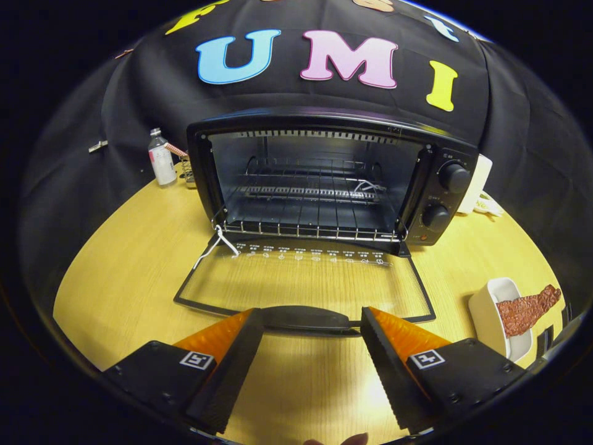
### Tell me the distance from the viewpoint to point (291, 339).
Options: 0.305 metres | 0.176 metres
0.176 metres

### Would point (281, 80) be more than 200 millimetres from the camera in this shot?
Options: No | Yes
Yes

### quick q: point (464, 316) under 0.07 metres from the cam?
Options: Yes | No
No

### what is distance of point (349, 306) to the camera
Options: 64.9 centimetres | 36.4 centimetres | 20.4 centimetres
20.4 centimetres

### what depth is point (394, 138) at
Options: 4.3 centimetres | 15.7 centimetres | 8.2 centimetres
15.7 centimetres

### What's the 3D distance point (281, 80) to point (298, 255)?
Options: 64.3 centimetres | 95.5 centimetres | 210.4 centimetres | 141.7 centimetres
64.3 centimetres

